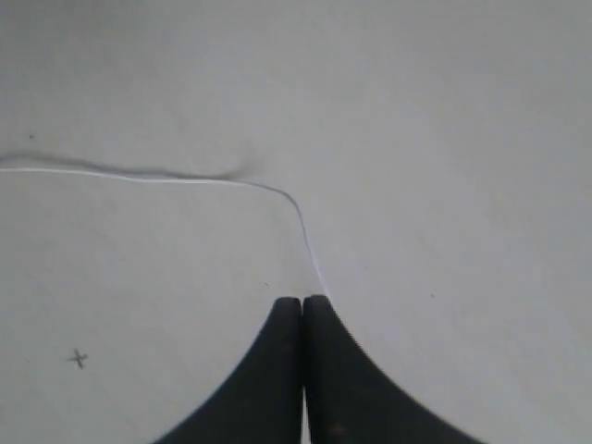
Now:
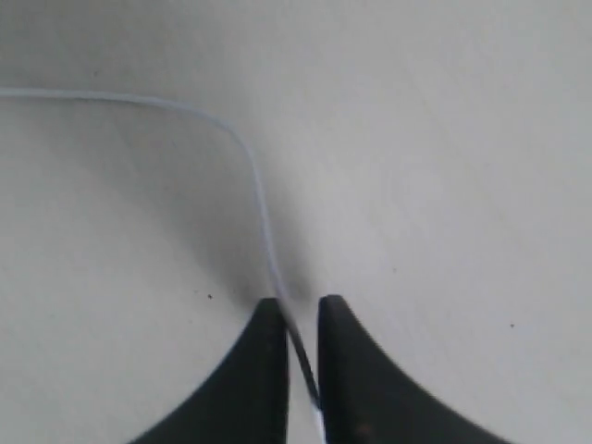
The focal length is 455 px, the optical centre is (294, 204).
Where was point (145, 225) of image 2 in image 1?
[232, 242]
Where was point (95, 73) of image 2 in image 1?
[205, 162]
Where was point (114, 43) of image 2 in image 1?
[214, 146]
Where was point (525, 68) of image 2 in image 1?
[434, 154]
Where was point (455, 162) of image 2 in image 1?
[401, 204]
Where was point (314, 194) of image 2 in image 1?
[324, 223]
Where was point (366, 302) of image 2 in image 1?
[357, 283]
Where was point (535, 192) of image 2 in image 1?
[446, 220]
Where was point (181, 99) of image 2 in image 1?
[250, 174]
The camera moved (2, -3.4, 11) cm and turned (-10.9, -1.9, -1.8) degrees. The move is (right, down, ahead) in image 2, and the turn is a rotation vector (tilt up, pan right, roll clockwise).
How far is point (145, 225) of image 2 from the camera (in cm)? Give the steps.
In image 1: (232, 242)
Lens distortion: small
Corrected for the turn = (232, 242) rotated by (10.9, 1.9, 1.8) degrees = (247, 153)
Shift in x = 247 - 145 = 102 px
Pixels from centre = 247 - 294 = -47 px
Depth = (focal length · move right - pixels from centre · move ahead) / shift = (455 · 2 - (-47) · 11) / 102 = (910 - (-517)) / 102 = 1427 / 102 = 14.0 cm
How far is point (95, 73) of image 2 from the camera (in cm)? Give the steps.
In image 1: (205, 162)
Lens distortion: small
Corrected for the turn = (205, 162) rotated by (10.9, 1.9, 1.8) degrees = (220, 70)
Shift in x = 220 - 95 = 125 px
Pixels from centre = 220 - 294 = -74 px
Depth = (focal length · move right - pixels from centre · move ahead) / shift = (455 · 2 - (-74) · 11) / 125 = (910 - (-814)) / 125 = 1724 / 125 = 13.8 cm
